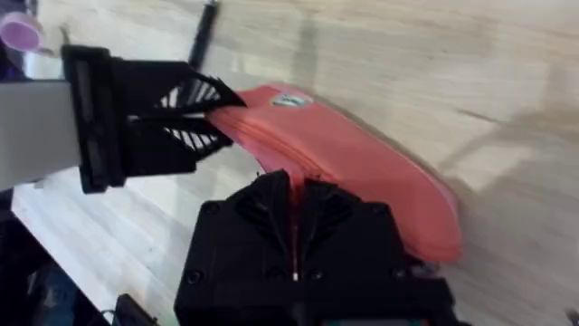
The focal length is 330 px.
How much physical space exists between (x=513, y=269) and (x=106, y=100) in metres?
0.31

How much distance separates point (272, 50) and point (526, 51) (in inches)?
8.79

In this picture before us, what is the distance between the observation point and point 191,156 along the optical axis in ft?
0.88

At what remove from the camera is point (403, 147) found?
27.9cm

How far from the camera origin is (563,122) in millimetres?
223

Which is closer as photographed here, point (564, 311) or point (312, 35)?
point (564, 311)

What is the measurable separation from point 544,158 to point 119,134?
29.7 cm

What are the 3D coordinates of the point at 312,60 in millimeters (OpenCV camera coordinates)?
(19, -96, 325)

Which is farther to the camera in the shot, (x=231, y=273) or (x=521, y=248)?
(x=521, y=248)

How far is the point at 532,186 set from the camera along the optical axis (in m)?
0.23

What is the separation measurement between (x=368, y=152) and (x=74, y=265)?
59.3 centimetres

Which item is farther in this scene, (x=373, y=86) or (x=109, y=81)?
(x=373, y=86)

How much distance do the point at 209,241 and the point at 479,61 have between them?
0.773 feet

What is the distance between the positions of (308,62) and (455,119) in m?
0.15

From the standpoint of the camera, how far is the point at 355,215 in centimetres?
14.2

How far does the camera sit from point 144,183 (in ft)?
1.55

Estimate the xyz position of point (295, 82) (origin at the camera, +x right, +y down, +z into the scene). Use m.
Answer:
(0.002, -0.077, 0.336)

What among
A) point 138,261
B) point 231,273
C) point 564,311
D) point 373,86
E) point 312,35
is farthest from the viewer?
point 138,261

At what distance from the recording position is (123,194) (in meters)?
0.50

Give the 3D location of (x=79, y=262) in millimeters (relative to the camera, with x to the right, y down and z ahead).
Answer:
(-371, 180, 572)

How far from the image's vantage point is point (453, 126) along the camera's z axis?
0.849 ft

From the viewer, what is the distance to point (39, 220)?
652 millimetres

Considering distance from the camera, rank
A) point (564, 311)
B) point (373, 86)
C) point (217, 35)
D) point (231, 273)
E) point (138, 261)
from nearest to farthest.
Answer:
point (231, 273) < point (564, 311) < point (373, 86) < point (217, 35) < point (138, 261)
